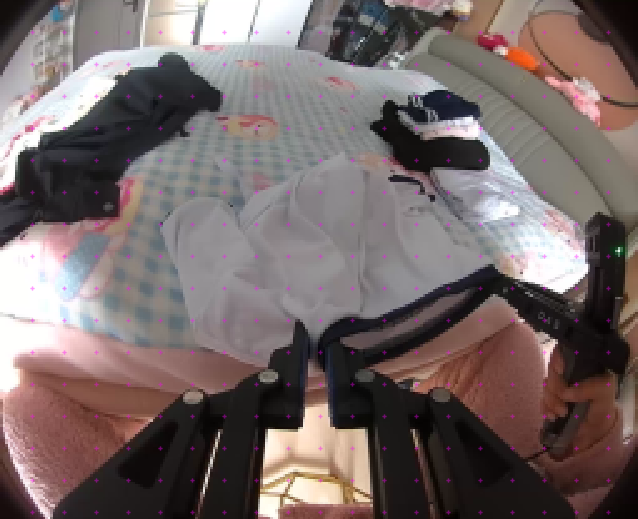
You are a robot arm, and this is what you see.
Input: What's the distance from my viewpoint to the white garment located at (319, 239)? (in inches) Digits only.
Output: 8.6
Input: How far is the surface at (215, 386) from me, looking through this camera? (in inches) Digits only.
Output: 7.1
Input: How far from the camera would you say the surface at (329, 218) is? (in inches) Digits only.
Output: 9.1
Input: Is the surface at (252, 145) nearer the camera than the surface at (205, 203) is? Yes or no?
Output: no
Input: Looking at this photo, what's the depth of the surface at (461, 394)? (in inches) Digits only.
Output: 12.8
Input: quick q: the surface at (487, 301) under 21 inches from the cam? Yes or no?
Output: yes
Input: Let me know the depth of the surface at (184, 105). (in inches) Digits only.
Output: 14.3
